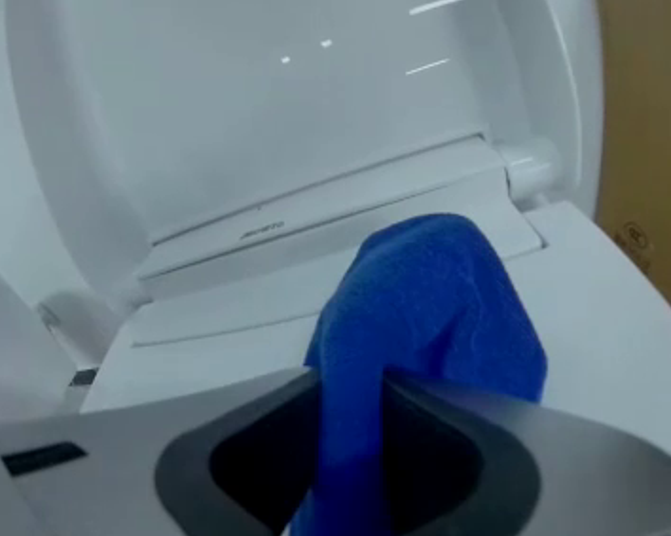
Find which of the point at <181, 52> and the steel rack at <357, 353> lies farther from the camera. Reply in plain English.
No steel rack in view, so I can't say.
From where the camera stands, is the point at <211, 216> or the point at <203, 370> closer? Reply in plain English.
The closer one is the point at <203, 370>.
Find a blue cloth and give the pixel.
<412, 351>
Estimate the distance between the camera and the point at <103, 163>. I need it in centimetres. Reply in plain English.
It's 21.3 cm away.
